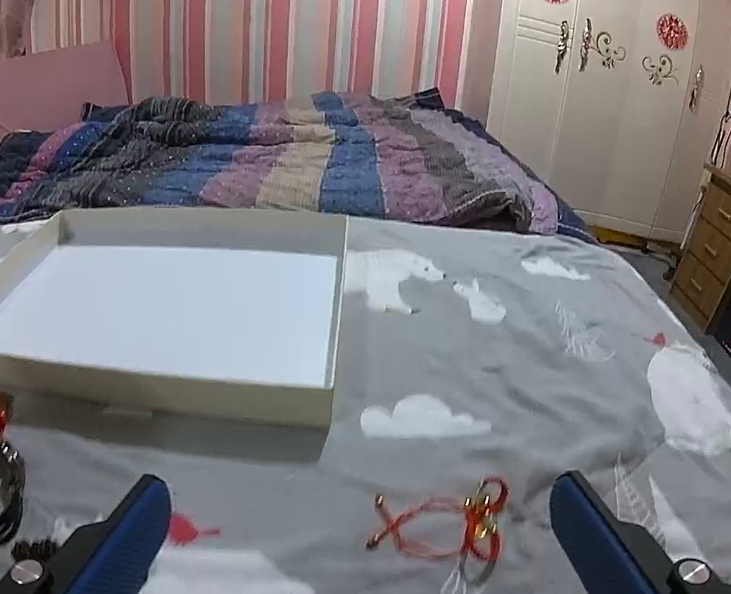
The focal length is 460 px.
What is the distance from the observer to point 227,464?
0.236 meters

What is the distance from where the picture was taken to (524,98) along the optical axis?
2.144 meters

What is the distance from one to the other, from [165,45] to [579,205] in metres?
2.737

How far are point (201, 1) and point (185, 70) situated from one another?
47.4 cm

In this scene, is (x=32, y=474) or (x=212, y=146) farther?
(x=212, y=146)

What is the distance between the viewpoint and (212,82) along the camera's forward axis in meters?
2.609

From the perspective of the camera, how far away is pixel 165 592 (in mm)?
167

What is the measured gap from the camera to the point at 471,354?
335 mm

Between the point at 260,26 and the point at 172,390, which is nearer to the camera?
the point at 172,390

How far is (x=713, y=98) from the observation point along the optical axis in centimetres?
200.7

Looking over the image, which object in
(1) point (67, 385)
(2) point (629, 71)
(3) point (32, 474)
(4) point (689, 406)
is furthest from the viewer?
(2) point (629, 71)

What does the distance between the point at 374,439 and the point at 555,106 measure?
2.411 m

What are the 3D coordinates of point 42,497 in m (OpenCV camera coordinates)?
(-0.183, 0.108, 0.193)

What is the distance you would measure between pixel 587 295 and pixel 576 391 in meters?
0.159

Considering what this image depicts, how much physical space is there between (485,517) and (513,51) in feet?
7.740

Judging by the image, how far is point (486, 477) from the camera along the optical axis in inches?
9.54

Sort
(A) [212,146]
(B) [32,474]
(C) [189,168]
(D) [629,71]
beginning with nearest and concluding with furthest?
(B) [32,474] → (C) [189,168] → (A) [212,146] → (D) [629,71]

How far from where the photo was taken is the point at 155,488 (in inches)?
3.76

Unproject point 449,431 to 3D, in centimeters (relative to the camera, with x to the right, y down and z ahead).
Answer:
(5.2, 8.2, 27.2)

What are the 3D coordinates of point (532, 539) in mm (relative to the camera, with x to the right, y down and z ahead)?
(90, 127, 208)

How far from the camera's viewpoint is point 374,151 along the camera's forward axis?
1547 millimetres

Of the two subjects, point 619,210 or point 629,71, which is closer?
point 629,71

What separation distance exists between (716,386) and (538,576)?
0.265 m
